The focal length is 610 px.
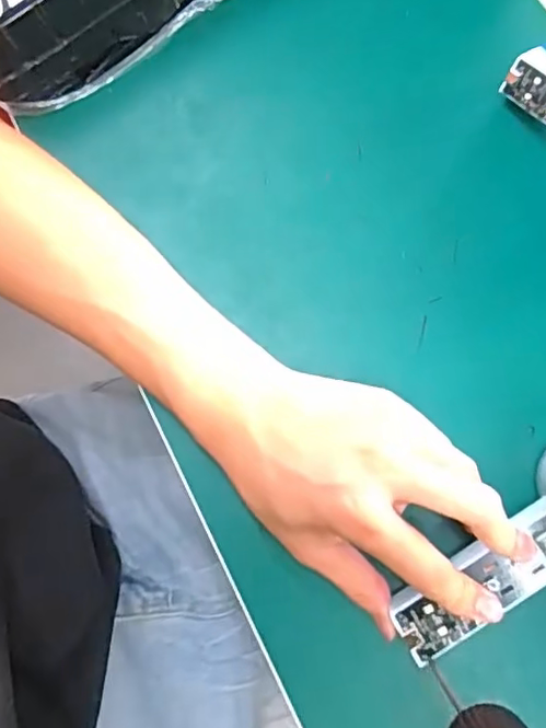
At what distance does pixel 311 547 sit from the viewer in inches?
12.40

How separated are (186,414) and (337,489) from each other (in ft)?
0.289

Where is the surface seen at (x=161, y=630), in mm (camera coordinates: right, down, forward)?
(-86, 200, 516)

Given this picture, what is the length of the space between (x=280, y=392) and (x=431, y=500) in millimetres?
88

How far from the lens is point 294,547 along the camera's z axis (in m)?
0.316

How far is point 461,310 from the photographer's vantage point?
0.360 m

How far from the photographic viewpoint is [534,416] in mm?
353

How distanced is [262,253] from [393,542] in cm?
18.0

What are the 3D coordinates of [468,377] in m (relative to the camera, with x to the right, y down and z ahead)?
(0.114, 0.006, 0.356)

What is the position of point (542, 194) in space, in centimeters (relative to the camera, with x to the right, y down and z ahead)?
(16.8, -10.6, 36.2)

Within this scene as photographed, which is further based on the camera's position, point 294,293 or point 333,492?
point 294,293

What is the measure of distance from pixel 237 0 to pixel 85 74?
11.8 centimetres

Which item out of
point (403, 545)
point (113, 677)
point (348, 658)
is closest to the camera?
point (403, 545)

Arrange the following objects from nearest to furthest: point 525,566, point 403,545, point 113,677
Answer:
point 403,545 < point 525,566 < point 113,677

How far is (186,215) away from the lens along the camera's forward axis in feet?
1.220

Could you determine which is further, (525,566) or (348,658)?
(348,658)

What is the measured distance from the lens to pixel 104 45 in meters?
0.363

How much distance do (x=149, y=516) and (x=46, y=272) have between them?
257mm

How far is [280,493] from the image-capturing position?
0.296m

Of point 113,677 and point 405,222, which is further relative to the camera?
point 113,677

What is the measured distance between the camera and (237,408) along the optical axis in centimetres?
30.8

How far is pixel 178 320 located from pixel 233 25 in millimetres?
222

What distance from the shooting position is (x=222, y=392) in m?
0.313
